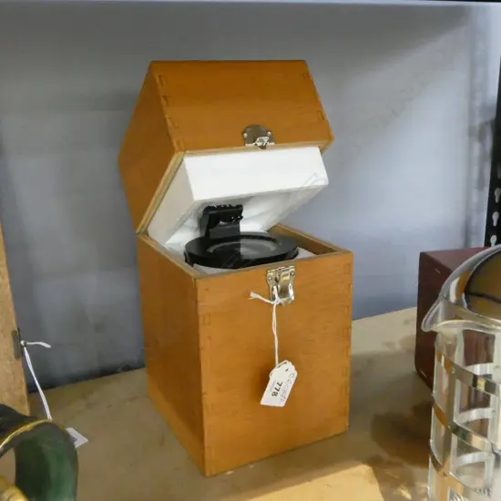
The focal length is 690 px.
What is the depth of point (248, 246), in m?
0.718
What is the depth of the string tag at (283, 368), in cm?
67.9
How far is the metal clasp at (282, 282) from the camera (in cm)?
66.4
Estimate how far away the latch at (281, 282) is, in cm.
66.4
